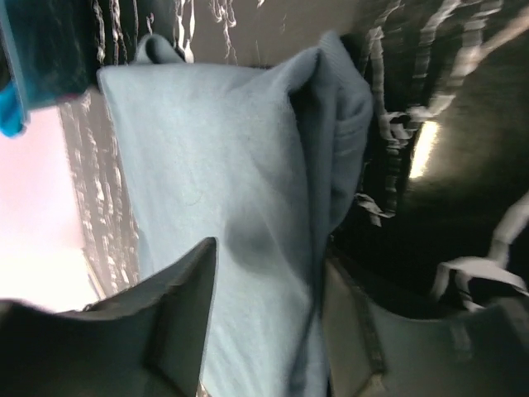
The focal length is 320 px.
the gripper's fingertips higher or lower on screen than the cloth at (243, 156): Lower.
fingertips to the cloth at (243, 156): 4.2 centimetres.
